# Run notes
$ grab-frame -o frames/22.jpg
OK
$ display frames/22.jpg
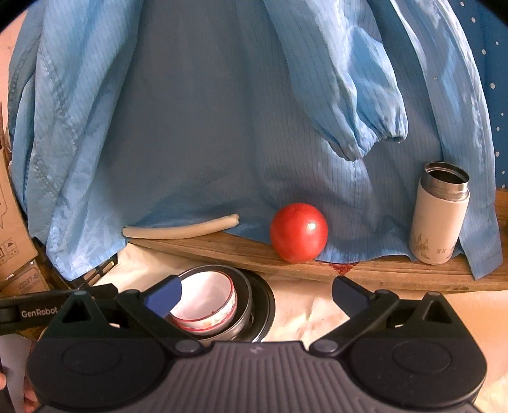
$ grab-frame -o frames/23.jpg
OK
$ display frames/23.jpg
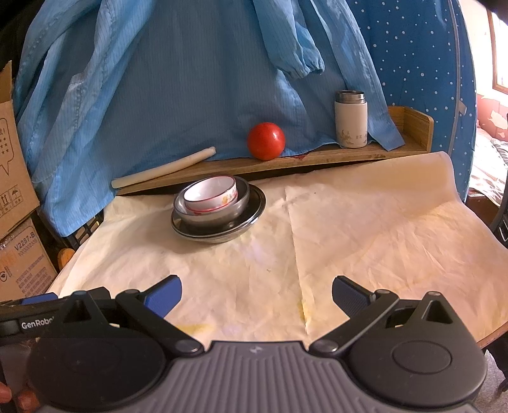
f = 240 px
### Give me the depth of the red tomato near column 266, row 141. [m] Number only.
0.388

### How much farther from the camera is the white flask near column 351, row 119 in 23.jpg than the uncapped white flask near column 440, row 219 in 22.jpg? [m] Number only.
0.189

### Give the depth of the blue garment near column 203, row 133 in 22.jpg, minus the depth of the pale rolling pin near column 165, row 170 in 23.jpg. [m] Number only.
-0.131

